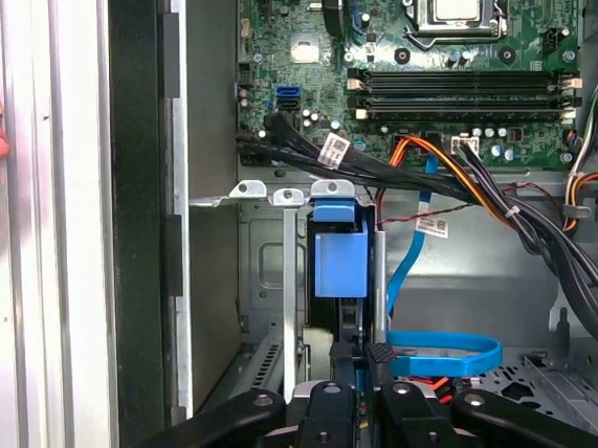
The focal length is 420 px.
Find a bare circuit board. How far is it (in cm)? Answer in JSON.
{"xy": [378, 44], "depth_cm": 30.2}
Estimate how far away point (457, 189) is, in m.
0.255
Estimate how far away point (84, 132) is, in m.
0.337
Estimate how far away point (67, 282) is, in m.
0.343
